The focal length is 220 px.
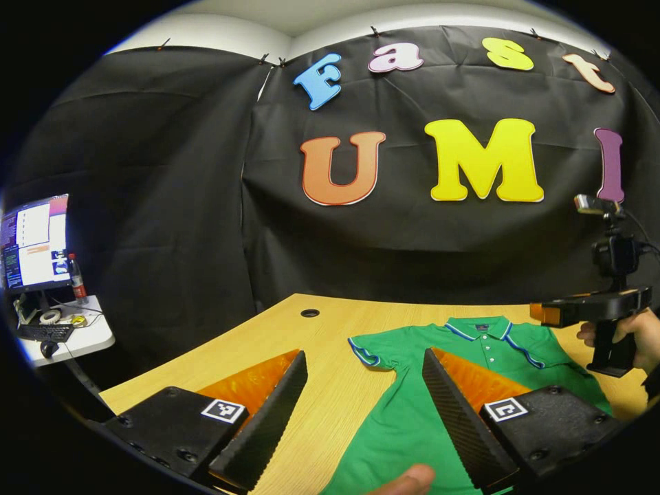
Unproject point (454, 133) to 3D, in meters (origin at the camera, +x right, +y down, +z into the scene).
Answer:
(0.339, -0.383, 0.479)

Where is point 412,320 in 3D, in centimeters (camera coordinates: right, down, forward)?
(20.5, 21.1, 50.2)

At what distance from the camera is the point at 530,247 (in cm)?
42.6

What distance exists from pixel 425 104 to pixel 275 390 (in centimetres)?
78.6

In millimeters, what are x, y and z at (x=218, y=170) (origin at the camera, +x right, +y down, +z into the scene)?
(-435, -328, 719)

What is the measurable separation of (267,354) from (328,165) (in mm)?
625

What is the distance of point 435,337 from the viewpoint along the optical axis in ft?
1.287

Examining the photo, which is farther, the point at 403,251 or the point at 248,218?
the point at 248,218

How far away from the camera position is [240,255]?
0.843 metres

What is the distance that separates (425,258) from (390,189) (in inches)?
9.72

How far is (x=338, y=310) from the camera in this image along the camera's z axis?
59.3cm

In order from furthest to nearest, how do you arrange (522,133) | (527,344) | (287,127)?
(287,127)
(522,133)
(527,344)

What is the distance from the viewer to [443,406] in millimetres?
75

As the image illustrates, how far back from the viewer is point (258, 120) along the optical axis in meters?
0.763

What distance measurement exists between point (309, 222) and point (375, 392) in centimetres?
58.6

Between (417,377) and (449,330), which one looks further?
(449,330)

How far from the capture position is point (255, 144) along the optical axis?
2.545 ft

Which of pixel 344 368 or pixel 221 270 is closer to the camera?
pixel 344 368

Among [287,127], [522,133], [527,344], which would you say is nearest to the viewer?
[527,344]

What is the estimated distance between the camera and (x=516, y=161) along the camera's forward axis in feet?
1.306

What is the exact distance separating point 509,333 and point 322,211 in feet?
2.088

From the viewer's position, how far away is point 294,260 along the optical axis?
792mm

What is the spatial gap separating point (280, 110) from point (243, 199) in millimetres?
447
